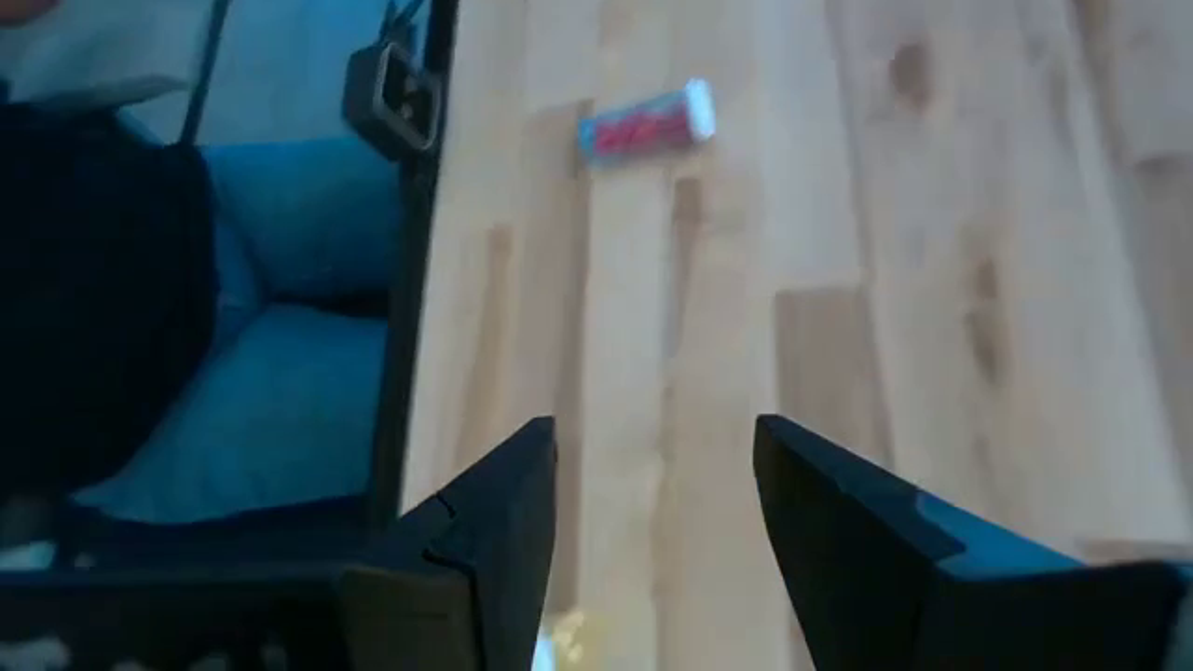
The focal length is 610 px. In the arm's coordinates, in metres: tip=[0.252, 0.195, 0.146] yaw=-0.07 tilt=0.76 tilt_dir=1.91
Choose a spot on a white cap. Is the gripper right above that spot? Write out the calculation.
White cap: at (701, 114)
Where the gripper would land: (767, 495)
Error right in the picture ≈ -0.014 m
Error up in the picture ≈ 0.175 m
Picture right, in the arm's axes = (cos(yaw), sin(yaw)) = (cos(-0.07), sin(-0.07)) = (0.998, -0.070)
Picture up, in the arm's axes = (-sin(yaw), cos(yaw)) = (0.070, 0.998)
Move = error right × picture right + error up × picture up = -0.014 × (0.998, -0.070) + 0.175 × (0.070, 0.998) = (-0.002, 0.176) m
New position = tip + move = (0.252, 0.195) + (-0.002, 0.176) = (0.250, 0.371) m
Length of the move = √((-0.002)² + 0.176²) = 0.176 m
Lined up (within 0.02 m)? 0.176 ≥ 0.02, so no
